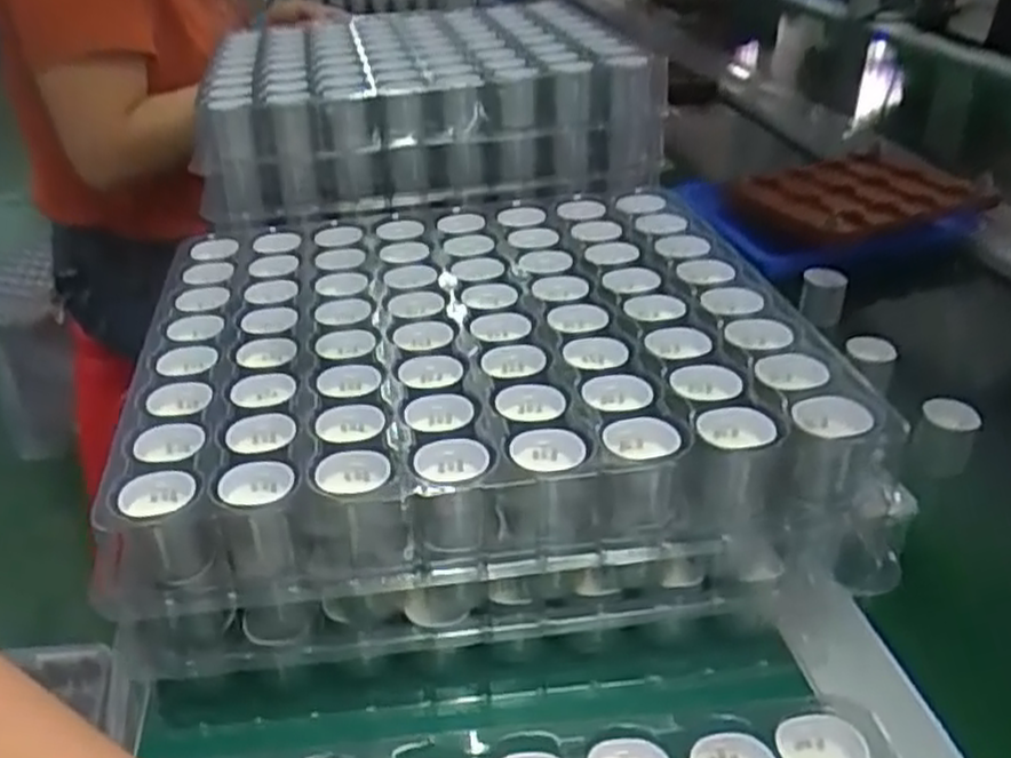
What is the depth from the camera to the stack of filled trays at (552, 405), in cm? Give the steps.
Edges: (90, 519), (901, 415)
Physical span parallel to the image plane ≈ 45.0 cm
Span in pixels = √((901 − 90)² + (519 − 415)²) = 818 px
Focal length ≈ 880 px
Distance from the camera = focal length × physical span / span in pixels = 880 × 45.0 / 818 = 48.4 cm
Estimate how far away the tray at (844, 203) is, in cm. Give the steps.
Edges: (723, 187), (999, 199)
Physical span parallel to the image plane ≈ 26.0 cm
Span in pixels = √((999 − 723)² + (199 − 187)²) = 276 px
Distance from the camera = focal length × physical span / span in pixels = 880 × 26.0 / 276 = 82.9 cm
